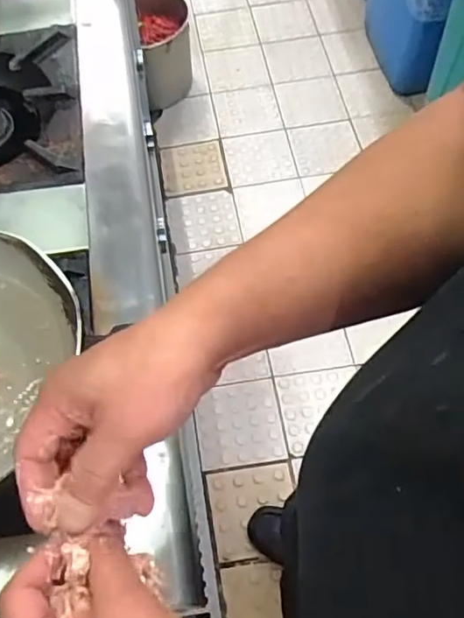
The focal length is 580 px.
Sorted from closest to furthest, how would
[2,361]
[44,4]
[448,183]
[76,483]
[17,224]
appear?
1. [76,483]
2. [448,183]
3. [2,361]
4. [17,224]
5. [44,4]

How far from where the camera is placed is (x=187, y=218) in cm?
169.0

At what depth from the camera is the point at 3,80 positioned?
823mm

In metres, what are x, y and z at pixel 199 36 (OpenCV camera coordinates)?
(-0.122, -0.969, 2.075)

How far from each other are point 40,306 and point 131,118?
34.8 centimetres

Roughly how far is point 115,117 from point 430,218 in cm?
56.0

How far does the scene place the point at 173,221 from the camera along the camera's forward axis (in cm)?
167.8

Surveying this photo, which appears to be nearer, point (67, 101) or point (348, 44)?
point (67, 101)

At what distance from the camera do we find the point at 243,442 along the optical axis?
136.6cm

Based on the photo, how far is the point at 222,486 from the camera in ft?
4.360

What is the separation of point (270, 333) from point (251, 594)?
3.572 ft

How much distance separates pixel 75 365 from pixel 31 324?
0.266m

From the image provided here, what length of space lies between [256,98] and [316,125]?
0.734 feet

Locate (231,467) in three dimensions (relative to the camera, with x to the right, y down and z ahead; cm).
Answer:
(-0.3, 37.4, 134.4)

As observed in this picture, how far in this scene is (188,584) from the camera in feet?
1.654

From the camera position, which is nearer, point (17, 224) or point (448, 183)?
point (448, 183)

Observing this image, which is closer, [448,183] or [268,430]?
[448,183]

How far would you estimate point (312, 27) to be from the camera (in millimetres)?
2126

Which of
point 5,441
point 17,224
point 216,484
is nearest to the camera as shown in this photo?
point 5,441

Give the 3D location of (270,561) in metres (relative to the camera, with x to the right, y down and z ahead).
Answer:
(0.082, 0.556, 1.260)

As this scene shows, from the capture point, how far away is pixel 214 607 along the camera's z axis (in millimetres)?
1230

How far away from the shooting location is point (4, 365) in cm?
54.9

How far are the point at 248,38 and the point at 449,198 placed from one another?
1985 millimetres
